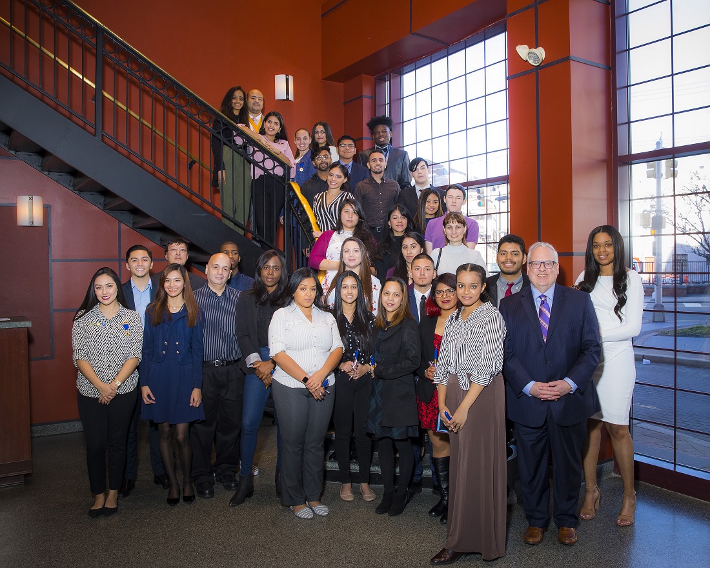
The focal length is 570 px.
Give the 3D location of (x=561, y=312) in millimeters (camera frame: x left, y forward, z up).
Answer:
(-1154, 3172, -157)

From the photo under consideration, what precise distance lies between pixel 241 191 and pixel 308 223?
951mm

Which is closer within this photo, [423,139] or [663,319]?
[663,319]

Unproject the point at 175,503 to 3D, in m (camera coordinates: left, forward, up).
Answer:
(1.20, 3.80, -1.47)

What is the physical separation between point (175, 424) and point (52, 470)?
5.17 feet

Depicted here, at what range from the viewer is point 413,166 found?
5582 millimetres

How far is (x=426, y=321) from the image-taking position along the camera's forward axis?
12.0 feet

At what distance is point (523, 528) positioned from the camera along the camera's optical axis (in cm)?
345

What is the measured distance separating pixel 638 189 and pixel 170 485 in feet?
13.8

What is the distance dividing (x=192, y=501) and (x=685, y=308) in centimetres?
379

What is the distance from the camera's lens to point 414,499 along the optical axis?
12.7 feet

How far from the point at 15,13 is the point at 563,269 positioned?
589cm

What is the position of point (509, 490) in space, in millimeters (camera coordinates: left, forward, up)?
(-1073, 3949, -1432)

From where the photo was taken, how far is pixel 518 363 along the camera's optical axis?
3.19 m

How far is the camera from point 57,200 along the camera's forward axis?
222 inches

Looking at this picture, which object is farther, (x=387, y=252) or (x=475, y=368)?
(x=387, y=252)

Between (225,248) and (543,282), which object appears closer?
(543,282)

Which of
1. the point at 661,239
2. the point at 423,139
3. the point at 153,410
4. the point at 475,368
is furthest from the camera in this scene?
the point at 423,139

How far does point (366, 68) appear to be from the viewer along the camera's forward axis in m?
7.61

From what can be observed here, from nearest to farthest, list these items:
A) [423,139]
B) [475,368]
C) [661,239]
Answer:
[475,368], [661,239], [423,139]

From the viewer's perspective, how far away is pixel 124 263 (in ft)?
19.6

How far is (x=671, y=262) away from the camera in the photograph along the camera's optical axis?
4.34 meters

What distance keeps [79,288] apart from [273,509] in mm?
3375
